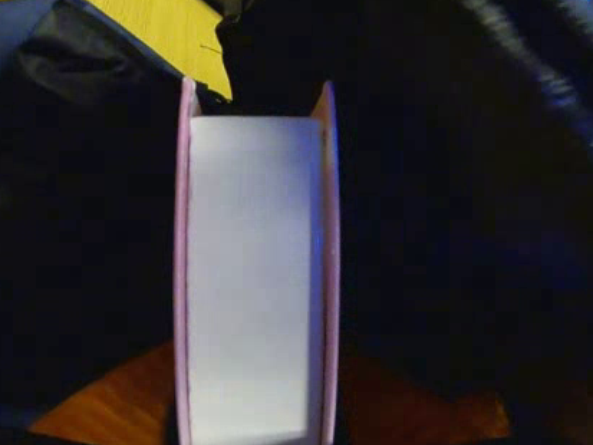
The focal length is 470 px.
The camera's distance to the spot at (315, 402) comes out to 9.2cm.
The estimated depth of the spot at (106, 0) from the camera is 29.6cm.
The distance from the camera to the spot at (207, 383) is 9.0cm.
The photo places the spot at (307, 363) at a depth of 9.4cm.
